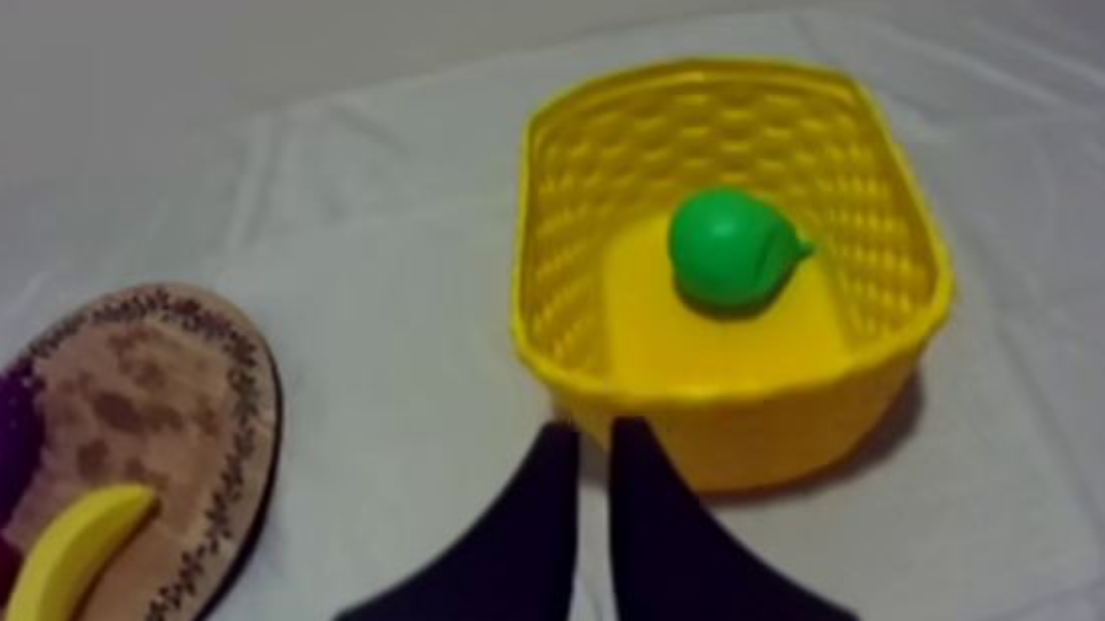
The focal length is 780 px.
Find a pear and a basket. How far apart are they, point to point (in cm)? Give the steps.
Pear: pixel (732, 248), depth ≈ 40.3 cm
Basket: pixel (591, 187), depth ≈ 44.0 cm
Gap in the image plane ≈ 8.2 cm
Depth gap = 44.0 - 40.3 = 3.7 cm
Distance = √(gap in the image plane² + depth gap²) = √(8.2² + 3.7²) = 9.0 cm
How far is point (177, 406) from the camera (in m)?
0.416
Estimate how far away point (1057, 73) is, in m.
0.567
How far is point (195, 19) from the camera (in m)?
0.580
